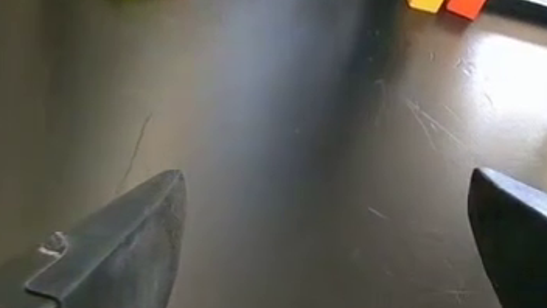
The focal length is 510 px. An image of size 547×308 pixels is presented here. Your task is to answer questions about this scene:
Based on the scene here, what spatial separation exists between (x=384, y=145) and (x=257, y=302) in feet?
0.48

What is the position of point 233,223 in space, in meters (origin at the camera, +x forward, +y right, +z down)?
(0.258, -0.020, 0.034)

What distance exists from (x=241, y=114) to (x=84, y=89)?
92 millimetres

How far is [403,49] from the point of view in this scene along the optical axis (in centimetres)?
42.8

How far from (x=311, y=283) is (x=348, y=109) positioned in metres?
0.14

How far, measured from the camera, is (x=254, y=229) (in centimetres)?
25.9

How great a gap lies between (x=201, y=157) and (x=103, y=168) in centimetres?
5.1

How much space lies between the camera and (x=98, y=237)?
0.08m

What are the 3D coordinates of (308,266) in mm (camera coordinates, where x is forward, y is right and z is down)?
(253, 17, 54)

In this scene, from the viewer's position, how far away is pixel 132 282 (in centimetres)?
7.9

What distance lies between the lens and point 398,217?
0.29 metres

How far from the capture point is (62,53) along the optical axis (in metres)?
0.31

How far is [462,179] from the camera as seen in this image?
33.1 cm

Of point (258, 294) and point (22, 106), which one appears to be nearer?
point (258, 294)

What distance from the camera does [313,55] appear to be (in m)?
0.38

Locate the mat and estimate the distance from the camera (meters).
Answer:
(325, 184), 0.295 meters

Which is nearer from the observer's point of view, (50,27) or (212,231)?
(212,231)

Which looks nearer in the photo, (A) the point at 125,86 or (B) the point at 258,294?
(B) the point at 258,294
